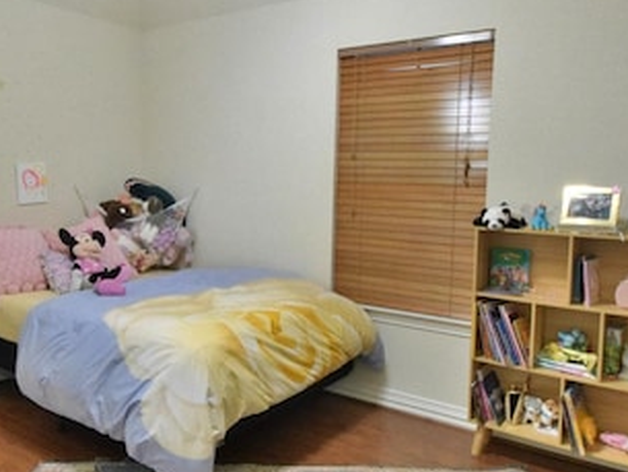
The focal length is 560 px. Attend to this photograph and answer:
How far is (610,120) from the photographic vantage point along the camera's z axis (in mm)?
2628

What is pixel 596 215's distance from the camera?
2.57 metres

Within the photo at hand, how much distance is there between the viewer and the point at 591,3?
2628 mm

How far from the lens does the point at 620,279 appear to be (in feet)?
8.65

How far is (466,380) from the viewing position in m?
3.06

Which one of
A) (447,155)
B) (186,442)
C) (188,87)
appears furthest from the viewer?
(188,87)

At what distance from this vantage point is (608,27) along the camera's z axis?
2.61 metres

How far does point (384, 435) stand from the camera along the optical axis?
2.92m

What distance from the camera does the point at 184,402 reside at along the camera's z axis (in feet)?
6.77

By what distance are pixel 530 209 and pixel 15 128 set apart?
296 centimetres

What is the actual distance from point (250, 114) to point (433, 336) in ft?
5.82

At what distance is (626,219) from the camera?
2650 mm

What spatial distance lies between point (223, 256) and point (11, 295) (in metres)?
1.38

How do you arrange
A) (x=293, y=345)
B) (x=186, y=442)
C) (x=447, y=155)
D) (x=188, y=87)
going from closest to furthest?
(x=186, y=442), (x=293, y=345), (x=447, y=155), (x=188, y=87)

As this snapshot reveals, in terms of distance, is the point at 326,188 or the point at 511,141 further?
the point at 326,188

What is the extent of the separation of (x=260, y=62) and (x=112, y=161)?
131 centimetres

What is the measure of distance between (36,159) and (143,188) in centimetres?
75

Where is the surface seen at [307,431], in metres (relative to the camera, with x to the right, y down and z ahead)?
(-0.05, 1.01, 2.93)

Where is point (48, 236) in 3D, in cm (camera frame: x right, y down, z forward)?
(-167, 0, 335)

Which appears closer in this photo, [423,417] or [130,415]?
[130,415]

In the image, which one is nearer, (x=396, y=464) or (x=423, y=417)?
(x=396, y=464)

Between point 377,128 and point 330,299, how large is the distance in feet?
3.33

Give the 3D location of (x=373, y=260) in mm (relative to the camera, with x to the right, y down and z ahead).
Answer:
(329, 142, 3343)
